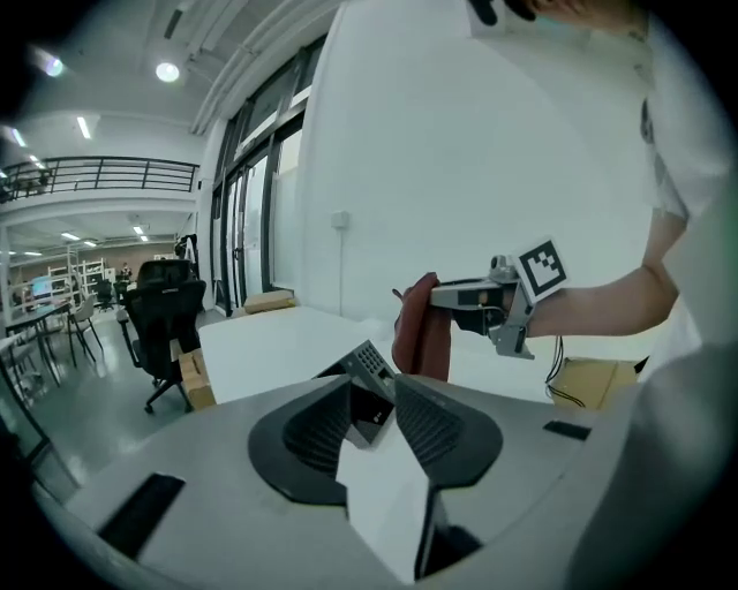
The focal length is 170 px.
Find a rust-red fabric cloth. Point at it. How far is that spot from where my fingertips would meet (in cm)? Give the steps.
Where the fingertips would meet: pixel (383, 371), depth ≈ 11.0 cm
Rust-red fabric cloth: pixel (421, 347), depth ≈ 24.5 cm
Ahead = object depth - fingertip depth = 24.5 - 11.0 = 13.5 cm
Right of the fingertips ≈ 6.6 cm
Down from the fingertips ≈ 2.9 cm
Straight-line distance = √(ahead² + right² + down²) = √(13.5² + 6.6² + 2.9²) = 15.3 cm
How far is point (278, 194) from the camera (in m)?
1.63
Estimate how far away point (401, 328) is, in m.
0.24
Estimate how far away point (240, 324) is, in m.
0.70
